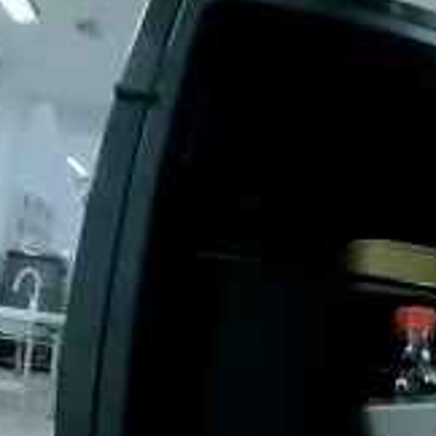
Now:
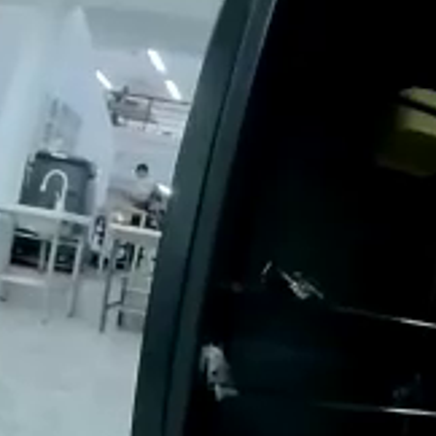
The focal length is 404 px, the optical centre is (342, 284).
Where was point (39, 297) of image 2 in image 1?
[16, 401]
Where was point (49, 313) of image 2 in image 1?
[28, 417]
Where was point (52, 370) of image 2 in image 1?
out of view
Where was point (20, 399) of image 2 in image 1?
out of view
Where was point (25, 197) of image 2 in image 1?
out of view
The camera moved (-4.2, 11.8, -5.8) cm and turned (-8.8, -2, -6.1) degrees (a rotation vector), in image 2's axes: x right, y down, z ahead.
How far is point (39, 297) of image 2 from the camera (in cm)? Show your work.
Same point in image 1: (16, 401)
Lens distortion: too large to triangulate
Estimated depth ≈ 312.1 cm
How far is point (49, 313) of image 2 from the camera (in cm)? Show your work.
Same point in image 1: (28, 417)
Lens distortion: too large to triangulate
Estimated depth ≈ 279.8 cm
